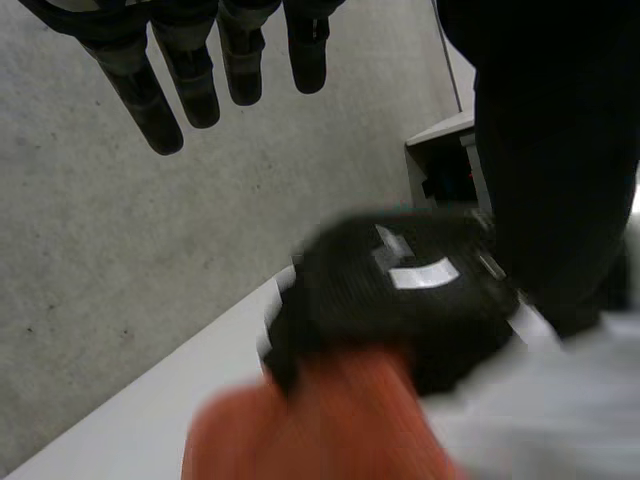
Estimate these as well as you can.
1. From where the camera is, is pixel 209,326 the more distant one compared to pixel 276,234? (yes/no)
no
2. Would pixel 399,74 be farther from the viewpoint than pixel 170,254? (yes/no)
yes
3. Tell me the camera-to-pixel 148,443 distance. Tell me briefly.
Maybe 449 mm.
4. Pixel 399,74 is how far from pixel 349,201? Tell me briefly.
That's roughly 866 mm.
